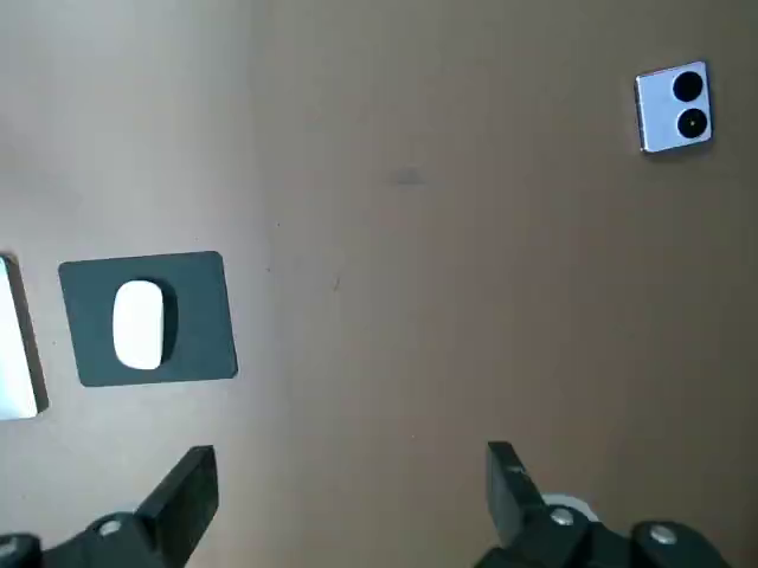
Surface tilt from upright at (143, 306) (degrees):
79
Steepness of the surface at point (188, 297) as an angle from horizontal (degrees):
0
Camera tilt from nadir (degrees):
9
